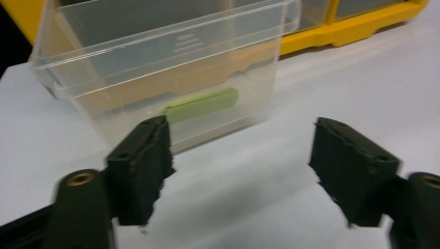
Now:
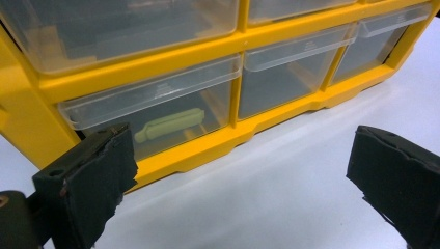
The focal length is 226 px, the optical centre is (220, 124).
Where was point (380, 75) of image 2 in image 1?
[401, 11]
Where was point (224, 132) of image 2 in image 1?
hidden
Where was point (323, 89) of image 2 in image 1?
[328, 23]
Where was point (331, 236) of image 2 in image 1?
hidden
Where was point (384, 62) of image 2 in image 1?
[406, 1]
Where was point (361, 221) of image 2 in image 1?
hidden
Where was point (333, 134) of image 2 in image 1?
[338, 68]
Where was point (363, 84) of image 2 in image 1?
[378, 20]
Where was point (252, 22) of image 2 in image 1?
out of view
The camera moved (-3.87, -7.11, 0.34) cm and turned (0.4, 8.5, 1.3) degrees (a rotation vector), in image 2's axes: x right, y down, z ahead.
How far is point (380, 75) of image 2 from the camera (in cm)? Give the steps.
Same point in image 1: (401, 11)
Lens distortion: small
Corrected for the turn = (401, 11) rotated by (-0.4, -8.5, -1.3) degrees = (349, 20)
Shift in y = 20 - 75 = -55 px
Pixels from centre = 20 - 124 = -104 px
Depth = (focal length · move down - pixels from centre · move ahead) / shift = (226 · (-7.11) - (-104) · 0.34) / (-55) = (-1606.86 - (-35.36)) / (-55) = -1571.5 / (-55) = 28.6 cm
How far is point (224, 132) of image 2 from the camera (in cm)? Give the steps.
Same point in image 1: hidden, so can't triangulate
Estimated depth ≈ 21.4 cm
